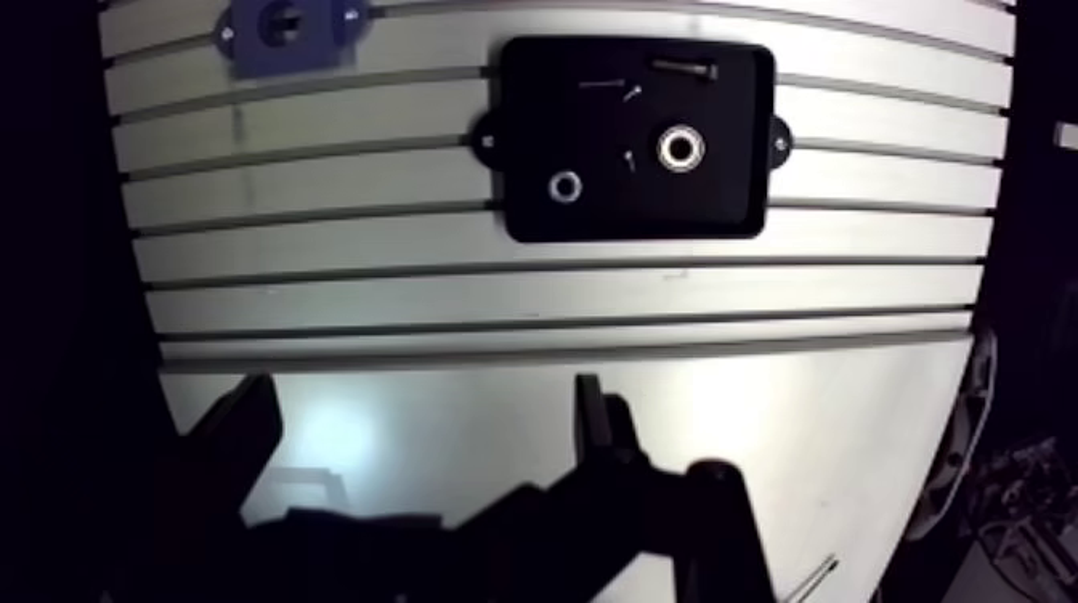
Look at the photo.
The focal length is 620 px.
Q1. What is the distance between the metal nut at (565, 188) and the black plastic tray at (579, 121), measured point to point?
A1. about 0.051 m

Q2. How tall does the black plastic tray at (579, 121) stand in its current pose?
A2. about 0.017 m

